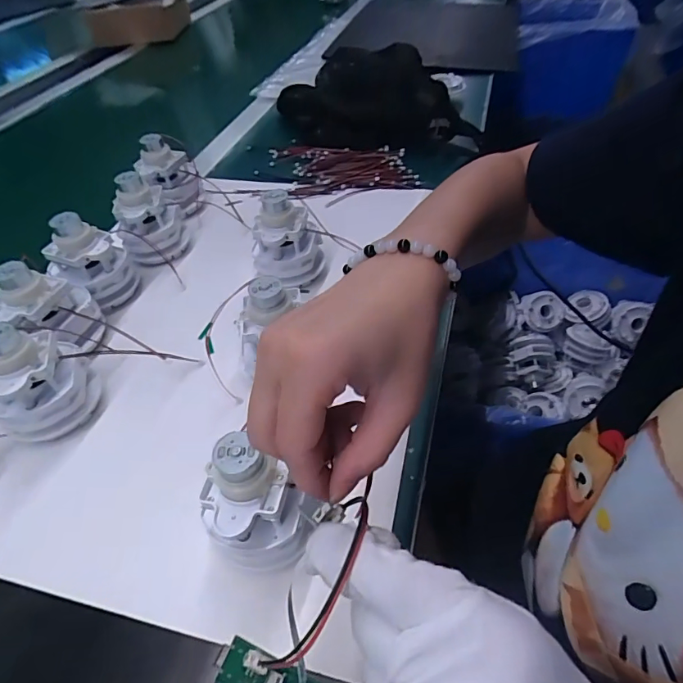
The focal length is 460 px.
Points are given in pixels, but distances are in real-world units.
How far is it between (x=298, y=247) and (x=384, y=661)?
33.0 cm

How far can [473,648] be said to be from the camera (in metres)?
0.129

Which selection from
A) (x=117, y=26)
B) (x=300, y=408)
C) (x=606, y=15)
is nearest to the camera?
(x=300, y=408)

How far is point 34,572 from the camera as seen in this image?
274mm

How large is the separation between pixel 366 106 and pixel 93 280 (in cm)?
42.0

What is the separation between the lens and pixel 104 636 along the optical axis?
0.250m

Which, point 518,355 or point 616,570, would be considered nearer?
point 616,570

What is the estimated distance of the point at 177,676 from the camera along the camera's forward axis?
0.237 m

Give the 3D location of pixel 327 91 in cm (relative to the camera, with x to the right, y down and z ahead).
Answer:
(-2.0, -34.8, 63.3)

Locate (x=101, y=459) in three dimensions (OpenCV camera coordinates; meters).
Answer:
(-0.177, 0.087, 0.336)

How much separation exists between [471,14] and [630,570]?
1291 millimetres

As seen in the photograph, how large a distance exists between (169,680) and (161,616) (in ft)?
0.101

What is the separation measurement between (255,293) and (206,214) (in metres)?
0.252

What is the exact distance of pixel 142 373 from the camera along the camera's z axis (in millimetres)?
381

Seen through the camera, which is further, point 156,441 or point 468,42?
point 468,42

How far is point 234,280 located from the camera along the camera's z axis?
1.768 ft

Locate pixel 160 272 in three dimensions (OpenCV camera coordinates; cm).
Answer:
(-18.4, -7.1, 46.4)

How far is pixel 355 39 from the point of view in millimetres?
1290

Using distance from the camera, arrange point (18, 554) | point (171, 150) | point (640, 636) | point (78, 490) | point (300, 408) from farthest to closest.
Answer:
1. point (171, 150)
2. point (78, 490)
3. point (18, 554)
4. point (640, 636)
5. point (300, 408)

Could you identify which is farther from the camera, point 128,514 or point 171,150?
point 171,150

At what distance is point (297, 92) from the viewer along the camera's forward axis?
69.9 cm

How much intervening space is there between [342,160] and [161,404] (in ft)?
1.328

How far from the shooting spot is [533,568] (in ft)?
1.121
